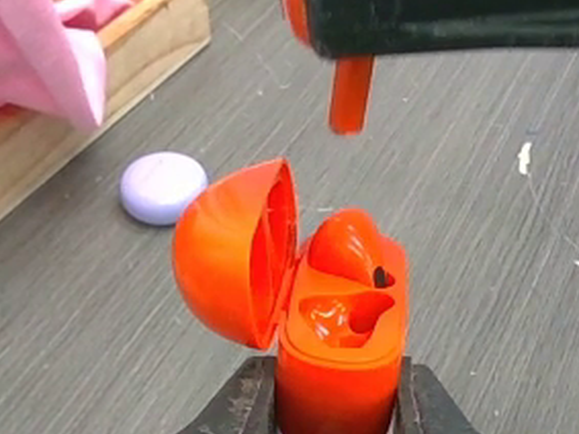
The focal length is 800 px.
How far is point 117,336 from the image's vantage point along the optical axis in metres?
0.397

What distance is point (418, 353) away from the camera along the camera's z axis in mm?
383

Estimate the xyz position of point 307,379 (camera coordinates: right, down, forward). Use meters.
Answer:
(0.003, 0.025, 0.121)

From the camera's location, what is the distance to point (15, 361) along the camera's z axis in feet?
1.272

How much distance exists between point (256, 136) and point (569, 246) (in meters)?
0.202

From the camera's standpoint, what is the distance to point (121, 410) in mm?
366

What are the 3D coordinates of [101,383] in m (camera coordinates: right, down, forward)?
(-0.088, 0.078, 0.377)

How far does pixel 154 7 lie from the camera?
52.2cm

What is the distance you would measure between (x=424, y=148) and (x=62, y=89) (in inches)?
8.60

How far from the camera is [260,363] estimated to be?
5.49 inches

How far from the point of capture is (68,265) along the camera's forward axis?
0.434 m

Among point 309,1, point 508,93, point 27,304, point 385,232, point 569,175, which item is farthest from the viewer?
point 508,93

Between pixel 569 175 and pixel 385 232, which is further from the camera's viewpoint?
pixel 569 175

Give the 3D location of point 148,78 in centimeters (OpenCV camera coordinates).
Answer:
(-9.1, -8.9, 53.8)

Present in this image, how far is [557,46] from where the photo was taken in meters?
0.117

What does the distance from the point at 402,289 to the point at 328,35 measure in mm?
48

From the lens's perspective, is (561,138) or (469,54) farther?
(469,54)

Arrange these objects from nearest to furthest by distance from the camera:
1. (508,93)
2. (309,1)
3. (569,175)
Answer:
(309,1) → (569,175) → (508,93)

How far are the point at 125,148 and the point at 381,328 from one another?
399mm

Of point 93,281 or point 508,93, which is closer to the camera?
point 93,281

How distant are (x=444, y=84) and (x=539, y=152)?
0.088m

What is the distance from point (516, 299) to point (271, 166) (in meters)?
0.293

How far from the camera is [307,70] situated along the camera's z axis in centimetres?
56.2
